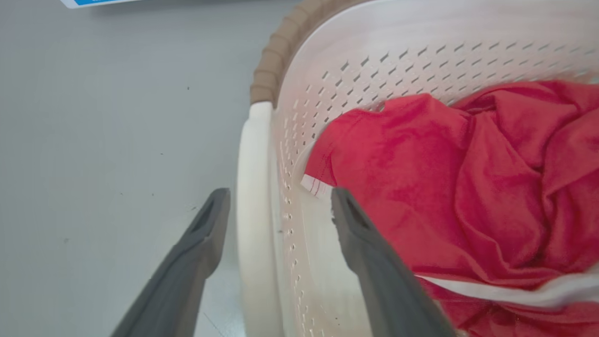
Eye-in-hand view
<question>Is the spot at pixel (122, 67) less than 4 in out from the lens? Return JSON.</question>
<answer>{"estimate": false}</answer>
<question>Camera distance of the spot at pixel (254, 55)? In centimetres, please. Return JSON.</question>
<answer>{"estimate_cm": 26.9}</answer>
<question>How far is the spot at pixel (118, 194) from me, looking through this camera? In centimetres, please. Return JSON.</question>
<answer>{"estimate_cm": 23.3}</answer>
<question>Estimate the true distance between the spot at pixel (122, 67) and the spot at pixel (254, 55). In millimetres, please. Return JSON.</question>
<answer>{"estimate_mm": 135}</answer>
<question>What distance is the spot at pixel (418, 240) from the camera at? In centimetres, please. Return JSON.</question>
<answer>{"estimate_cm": 20.4}</answer>
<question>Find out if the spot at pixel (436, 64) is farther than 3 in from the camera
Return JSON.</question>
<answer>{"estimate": true}</answer>
